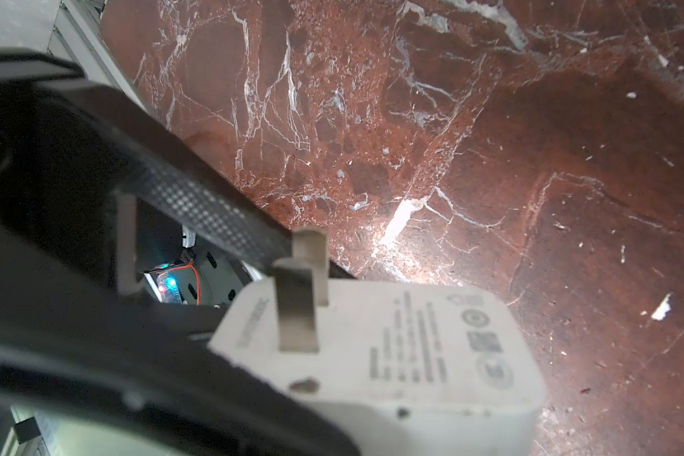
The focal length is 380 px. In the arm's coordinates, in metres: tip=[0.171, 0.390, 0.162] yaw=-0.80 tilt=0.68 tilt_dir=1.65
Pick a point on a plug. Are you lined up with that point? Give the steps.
Plug: at (415, 395)
Going straight down, the gripper lands at: (490, 302)
Offset right in the picture ≈ 0.027 m, ignoring height (the point only appears left of the landing spot because of the viewpoint)
Offset up in the picture ≈ 0.029 m, ignoring height (the point only appears below the landing spot because of the viewpoint)
Picture right, in the arm's axes = (cos(yaw), sin(yaw)) = (cos(-0.80), sin(-0.80)) = (0.697, -0.717)
Picture up, in the arm's axes = (-sin(yaw), cos(yaw)) = (0.717, 0.697)
Move = offset right × picture right + offset up × picture up = 0.027 × (0.697, -0.717) + 0.029 × (0.717, 0.697) = (0.040, 0.001) m
New position = tip + move = (0.171, 0.390) + (0.040, 0.001) = (0.211, 0.391) m
Distance to move = √(0.040² + 0.001²) = 0.040 m
Lined up (within 0.02 m)? 0.040 ≥ 0.02, so no
